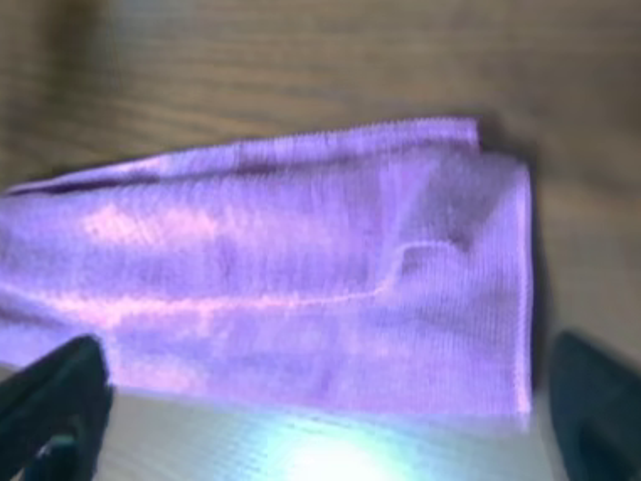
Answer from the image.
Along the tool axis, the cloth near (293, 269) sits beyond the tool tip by 0.139m.
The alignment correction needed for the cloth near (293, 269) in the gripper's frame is 0.011m left and 0.073m down.
